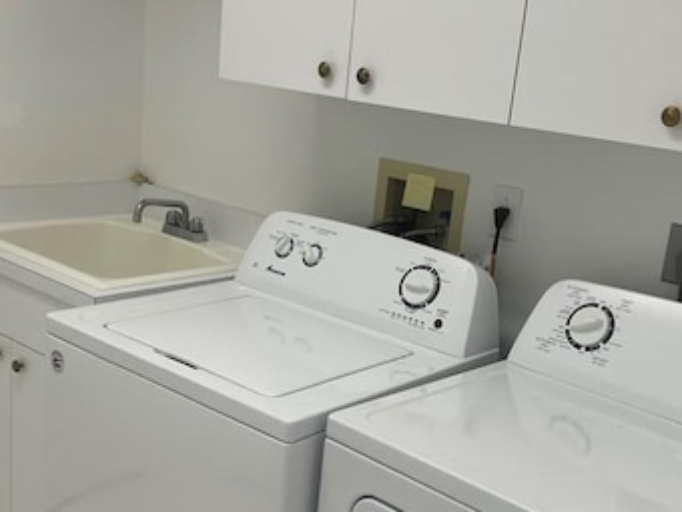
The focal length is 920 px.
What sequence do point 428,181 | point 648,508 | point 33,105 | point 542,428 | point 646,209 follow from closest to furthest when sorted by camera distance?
point 648,508
point 542,428
point 646,209
point 428,181
point 33,105

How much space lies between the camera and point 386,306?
1.89 metres

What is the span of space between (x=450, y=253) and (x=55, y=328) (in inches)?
32.1

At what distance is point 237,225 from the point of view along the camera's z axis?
2.52 metres

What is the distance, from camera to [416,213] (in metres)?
2.14

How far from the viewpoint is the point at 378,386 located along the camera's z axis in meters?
1.58

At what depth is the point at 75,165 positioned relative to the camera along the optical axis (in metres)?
2.62

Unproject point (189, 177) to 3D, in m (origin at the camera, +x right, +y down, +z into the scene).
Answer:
(-0.43, -0.22, 2.65)

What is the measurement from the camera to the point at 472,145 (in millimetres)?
2007

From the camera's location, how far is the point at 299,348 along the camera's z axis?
174 cm

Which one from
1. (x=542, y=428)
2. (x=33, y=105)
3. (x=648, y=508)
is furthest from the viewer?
(x=33, y=105)

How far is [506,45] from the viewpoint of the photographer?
60.8 inches

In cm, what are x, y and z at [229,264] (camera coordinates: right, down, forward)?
(-29, 2, 238)

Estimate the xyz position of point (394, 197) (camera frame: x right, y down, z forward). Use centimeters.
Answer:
(12, -13, 217)

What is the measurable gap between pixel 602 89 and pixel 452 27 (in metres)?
0.31

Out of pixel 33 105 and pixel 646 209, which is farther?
pixel 33 105

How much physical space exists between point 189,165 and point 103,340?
105cm

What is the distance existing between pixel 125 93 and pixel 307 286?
40.4 inches

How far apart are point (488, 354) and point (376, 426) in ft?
1.64

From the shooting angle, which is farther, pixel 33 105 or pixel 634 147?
pixel 33 105

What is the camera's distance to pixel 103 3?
2.59 metres

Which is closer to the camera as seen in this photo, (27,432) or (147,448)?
(147,448)

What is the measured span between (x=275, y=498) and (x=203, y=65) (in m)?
1.46
